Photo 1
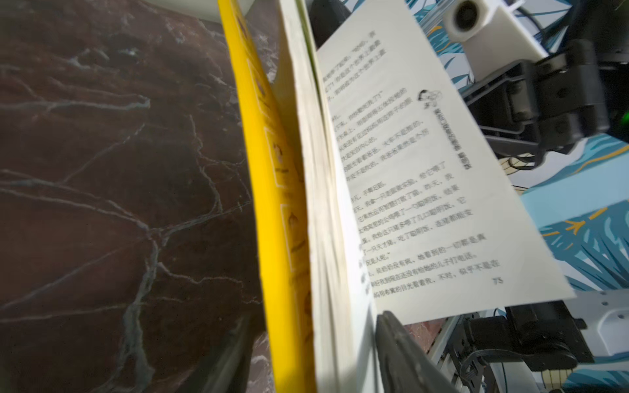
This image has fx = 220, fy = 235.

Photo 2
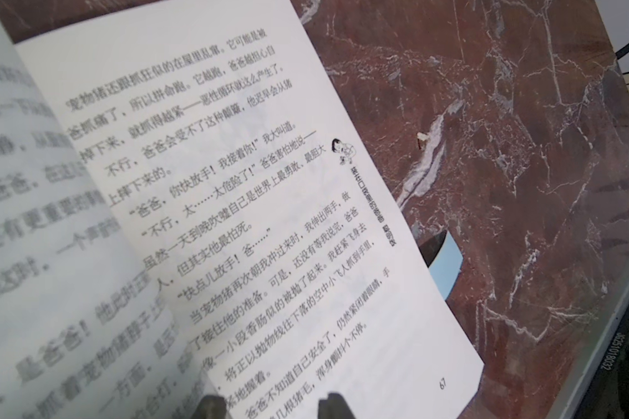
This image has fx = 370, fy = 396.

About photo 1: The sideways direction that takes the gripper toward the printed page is right.
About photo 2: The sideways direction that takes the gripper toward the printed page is left.
